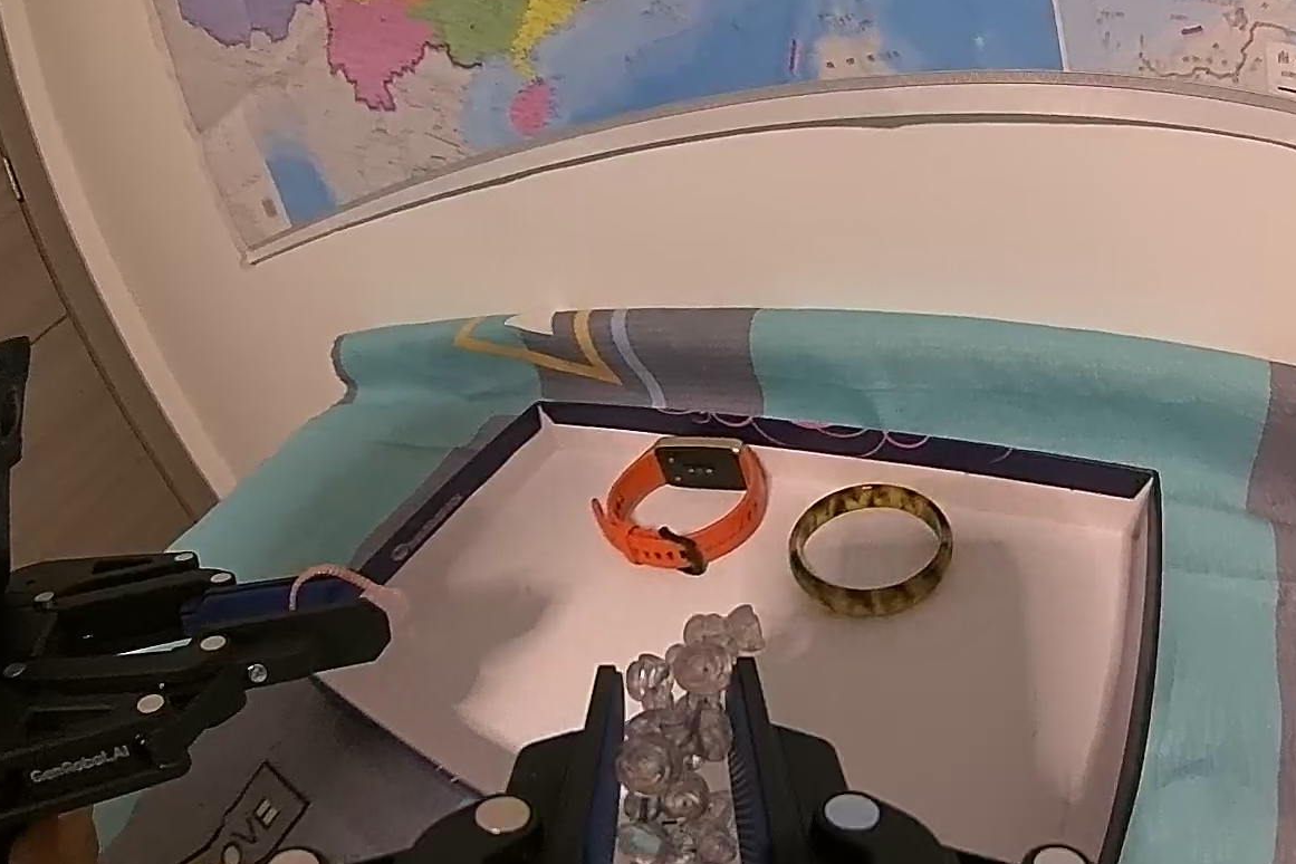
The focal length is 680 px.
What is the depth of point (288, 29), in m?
0.373
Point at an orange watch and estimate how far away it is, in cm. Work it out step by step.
Pixel: (706, 463)
Endpoints: (628, 558), (748, 446)
Size in the image = sqrt((748 - 628)^2 + (558 - 446)^2) = 164 px
True size ≈ 6.9 cm
Distance from the camera = focal length * true size / size in the image = 680 * 6.9 / 164 = 28.6 cm
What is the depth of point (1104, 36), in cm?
17.2
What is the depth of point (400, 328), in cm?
52.3
